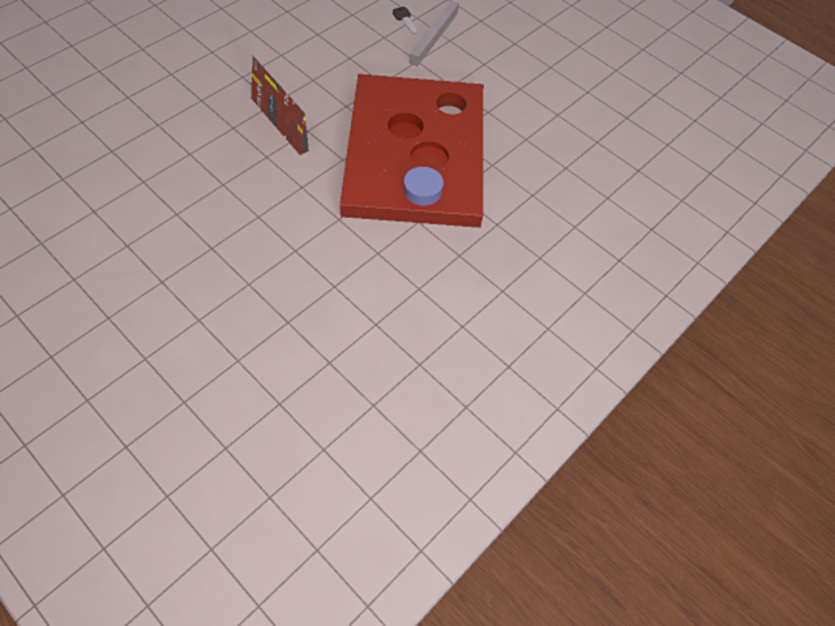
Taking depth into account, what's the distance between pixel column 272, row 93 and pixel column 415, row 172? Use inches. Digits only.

7

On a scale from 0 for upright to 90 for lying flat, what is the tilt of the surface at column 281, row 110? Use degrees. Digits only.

12

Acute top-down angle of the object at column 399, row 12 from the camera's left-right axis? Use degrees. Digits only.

65

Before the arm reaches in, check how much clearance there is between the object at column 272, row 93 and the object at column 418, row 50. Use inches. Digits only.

7

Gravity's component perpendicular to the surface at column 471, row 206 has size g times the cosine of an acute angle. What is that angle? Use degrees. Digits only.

0

